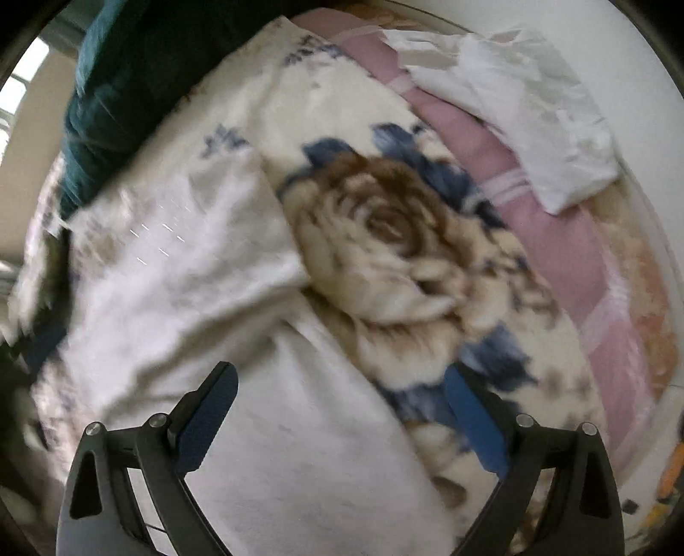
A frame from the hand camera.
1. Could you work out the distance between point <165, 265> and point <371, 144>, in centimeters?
23cm
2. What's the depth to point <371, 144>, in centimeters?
20cm
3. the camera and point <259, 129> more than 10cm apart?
yep
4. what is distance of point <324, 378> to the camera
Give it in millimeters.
167mm
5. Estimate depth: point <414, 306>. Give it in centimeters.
17cm
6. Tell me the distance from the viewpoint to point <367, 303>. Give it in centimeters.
18cm
